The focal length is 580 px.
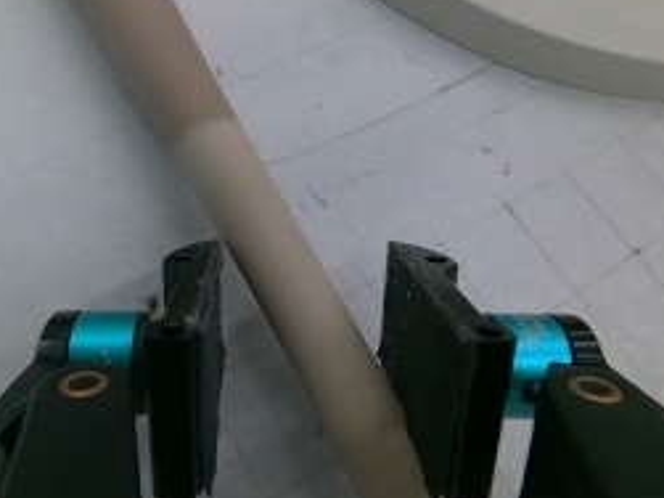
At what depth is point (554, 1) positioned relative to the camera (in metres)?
0.155

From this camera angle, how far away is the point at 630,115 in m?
0.161

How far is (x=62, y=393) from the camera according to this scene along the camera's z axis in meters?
0.062

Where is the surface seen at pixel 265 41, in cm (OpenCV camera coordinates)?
(-1.7, -5.2, 14.5)

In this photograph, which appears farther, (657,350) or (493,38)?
(493,38)

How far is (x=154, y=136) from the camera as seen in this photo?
12.7 cm

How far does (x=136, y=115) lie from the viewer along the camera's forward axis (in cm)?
12.9

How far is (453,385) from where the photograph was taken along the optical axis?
74 millimetres

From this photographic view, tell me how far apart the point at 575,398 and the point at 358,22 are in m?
0.115

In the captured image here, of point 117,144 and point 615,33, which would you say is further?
point 615,33

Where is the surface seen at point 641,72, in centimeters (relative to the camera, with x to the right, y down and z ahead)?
(7.6, -4.4, 15.6)

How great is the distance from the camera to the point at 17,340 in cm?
10.3

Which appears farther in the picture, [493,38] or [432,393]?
[493,38]

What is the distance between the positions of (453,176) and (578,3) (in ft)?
0.193

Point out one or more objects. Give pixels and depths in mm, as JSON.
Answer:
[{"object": "pale handle", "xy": [218, 154], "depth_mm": 113}]

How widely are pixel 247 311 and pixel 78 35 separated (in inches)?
3.18

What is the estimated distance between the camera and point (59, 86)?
127 mm

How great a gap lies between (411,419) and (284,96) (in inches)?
3.33
